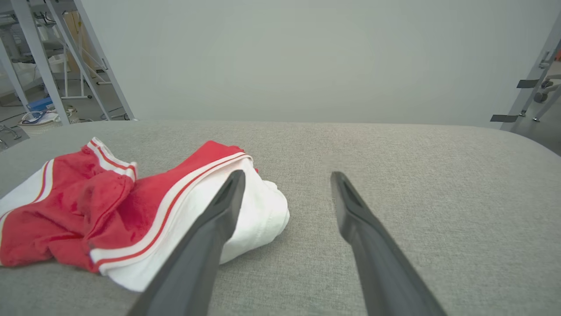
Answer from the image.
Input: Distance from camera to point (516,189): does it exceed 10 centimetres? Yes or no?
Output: yes
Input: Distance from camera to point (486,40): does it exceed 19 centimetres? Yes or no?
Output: yes
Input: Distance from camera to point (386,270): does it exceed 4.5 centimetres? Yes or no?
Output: yes
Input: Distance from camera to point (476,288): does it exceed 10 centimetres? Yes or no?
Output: yes
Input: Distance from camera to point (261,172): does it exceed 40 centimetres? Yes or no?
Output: no
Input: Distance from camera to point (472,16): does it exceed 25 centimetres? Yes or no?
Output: yes
